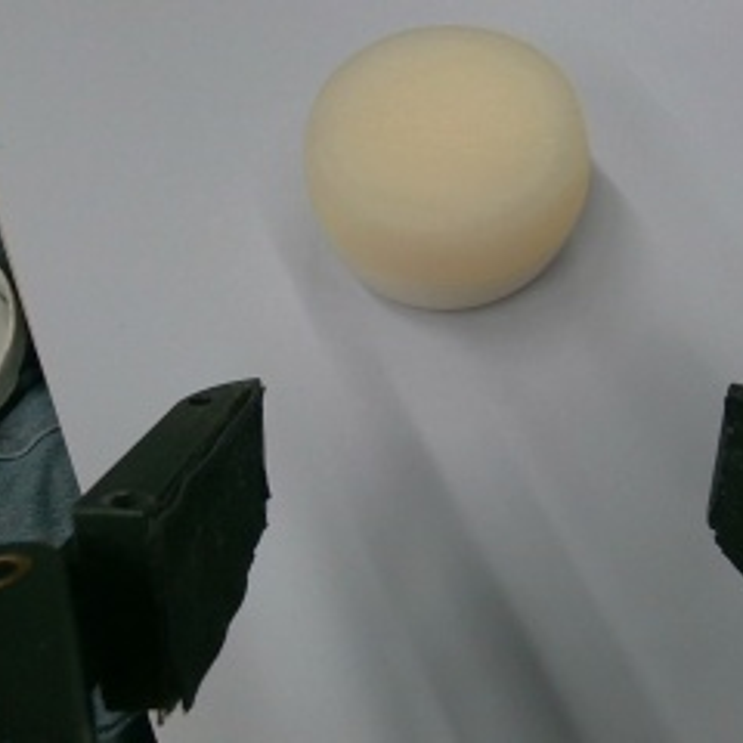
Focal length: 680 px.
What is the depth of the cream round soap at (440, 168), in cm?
15.0
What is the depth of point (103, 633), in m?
0.07
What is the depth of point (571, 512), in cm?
14.6
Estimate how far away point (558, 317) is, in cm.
16.4
